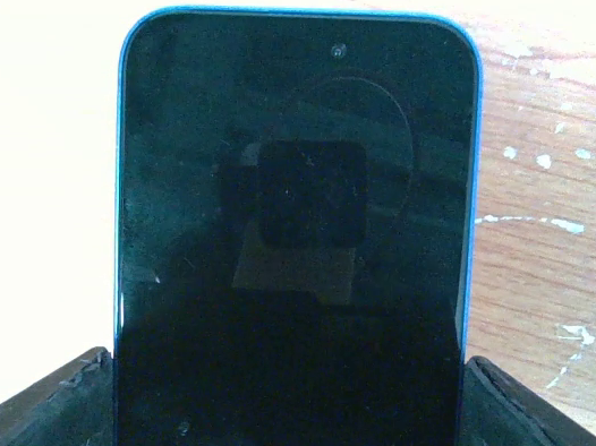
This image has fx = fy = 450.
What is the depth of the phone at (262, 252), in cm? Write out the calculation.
Physical size ≈ 7.1 cm
Edge pixels: (117, 249), (470, 257)
Size in pixels = √((470 - 117)² + (257 - 249)²) = 353 px
Distance from the camera = focal length · physical size / size in pixels = 450 · 7.1 / 353 = 9.1 cm
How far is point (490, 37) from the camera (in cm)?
16.8
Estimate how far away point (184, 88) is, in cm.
8.6
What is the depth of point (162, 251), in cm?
8.8
